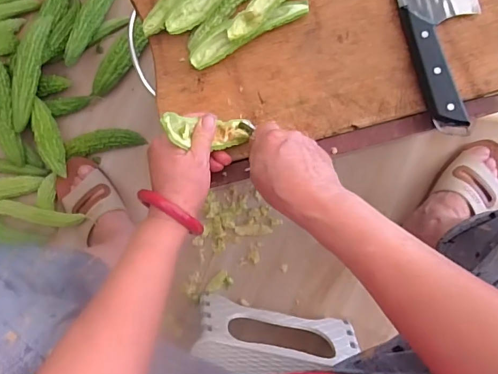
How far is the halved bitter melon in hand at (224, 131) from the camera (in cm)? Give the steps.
Opposite edges: (160, 122), (253, 131)
True size ≈ 9.2 cm
Size in pixels = √((253 − 160)² + (131 − 122)²) = 93 px
Focal length ≈ 410 px
Distance from the camera = focal length × true size ÷ size in pixels = 410 × 9.2 ÷ 93 = 40.6 cm
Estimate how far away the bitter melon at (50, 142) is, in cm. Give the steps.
Opposite edges: (37, 97), (59, 176)
True size ≈ 13.7 cm
Size in pixels = √((59 − 37)² + (176 − 97)²) = 82 px
Distance from the camera = focal length × true size ÷ size in pixels = 410 × 13.7 ÷ 82 = 68.5 cm
